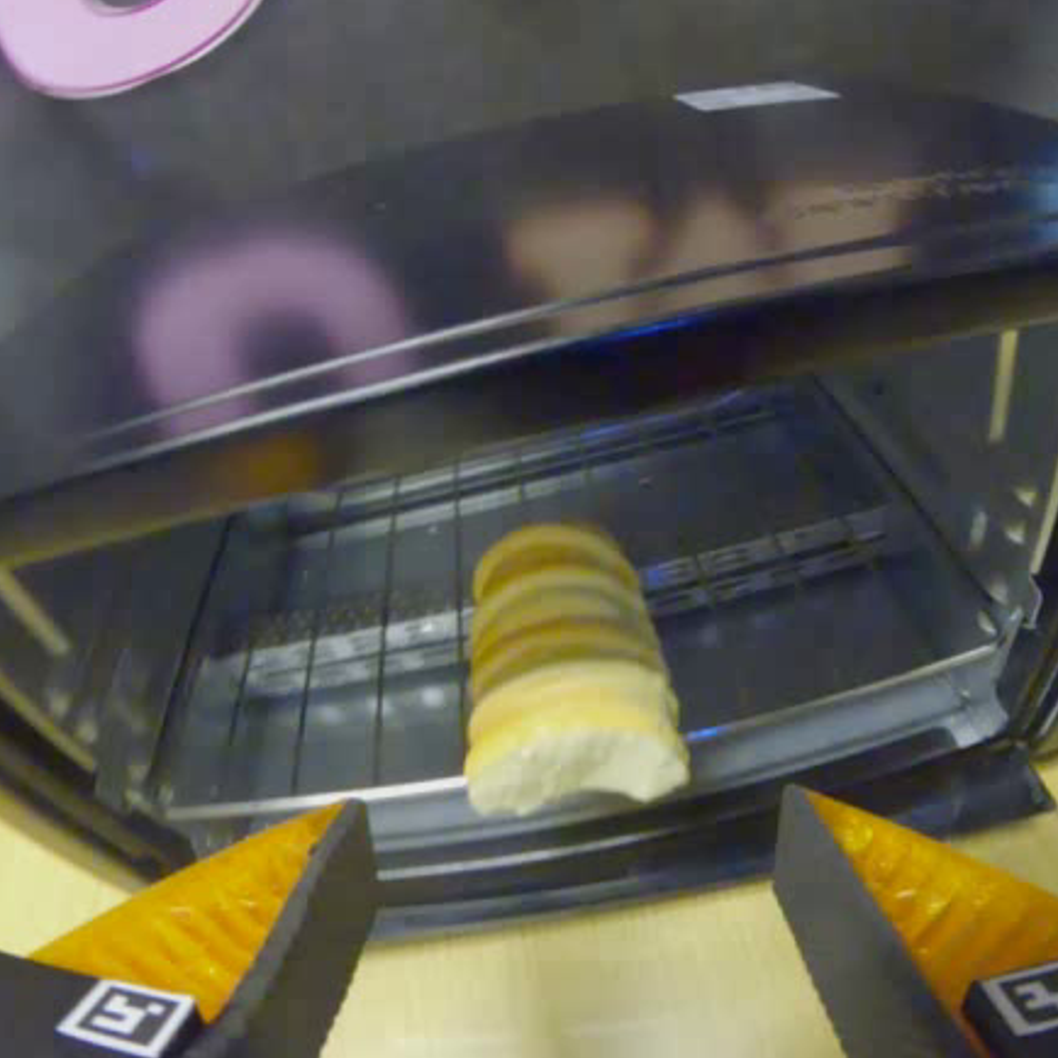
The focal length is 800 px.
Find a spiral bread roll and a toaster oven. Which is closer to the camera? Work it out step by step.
Spiral bread roll: at (566, 671), depth ≈ 16.7 cm
Toaster oven: at (847, 335), depth ≈ 10.4 cm
Comparison: 10.4 < 16.7
Closer: toaster oven
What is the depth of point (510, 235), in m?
0.14
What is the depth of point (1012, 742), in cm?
20.7
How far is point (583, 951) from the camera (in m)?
0.21
